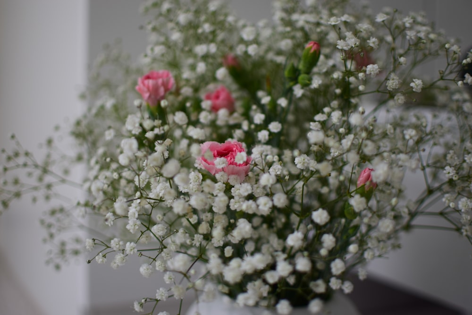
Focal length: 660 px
In this photo, does the pink carnation located at <226, 154> lie less than 760 millimeters from the point the shot was taken from? (yes/no)
Yes
distance camera pixel <212, 134>
601 millimeters
does pixel <88, 135> sit closer to the lens than pixel <386, 192> does
(yes/no)
No
